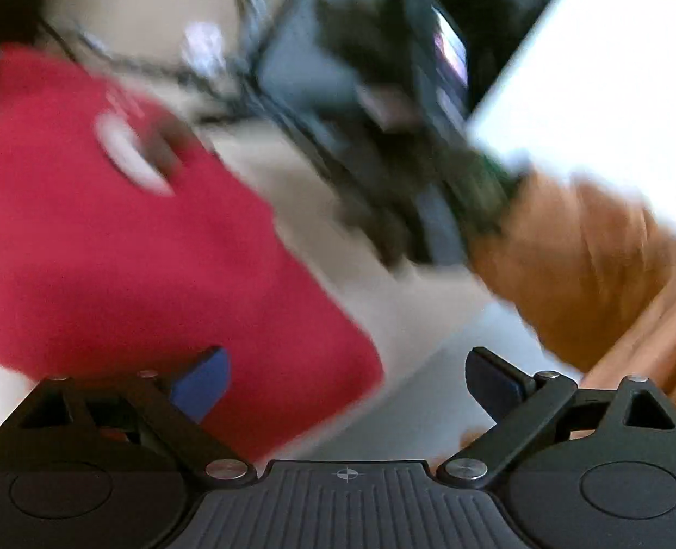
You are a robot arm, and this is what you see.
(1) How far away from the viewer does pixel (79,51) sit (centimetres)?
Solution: The range from the camera to pixel (79,51) is 38.7 centimetres.
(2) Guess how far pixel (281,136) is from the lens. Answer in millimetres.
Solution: Pixel (281,136) appears at a camera distance of 582 millimetres.
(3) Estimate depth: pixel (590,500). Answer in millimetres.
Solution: Pixel (590,500) is at a depth of 46 millimetres.
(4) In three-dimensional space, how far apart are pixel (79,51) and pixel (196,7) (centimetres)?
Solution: Measured in 3D, the distance from pixel (79,51) to pixel (196,7) is 18.3 centimetres.
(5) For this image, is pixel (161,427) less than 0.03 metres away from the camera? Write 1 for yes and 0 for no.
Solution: 0
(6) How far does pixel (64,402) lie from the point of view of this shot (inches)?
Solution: Pixel (64,402) sits 2.8 inches from the camera.
